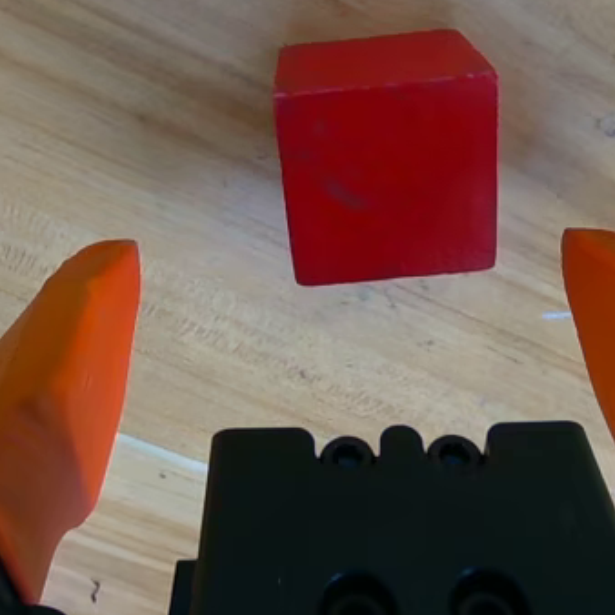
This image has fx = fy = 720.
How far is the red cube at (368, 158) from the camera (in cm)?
13.2
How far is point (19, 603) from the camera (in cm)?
8.3
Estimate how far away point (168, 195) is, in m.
0.179
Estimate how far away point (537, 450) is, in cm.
7.7
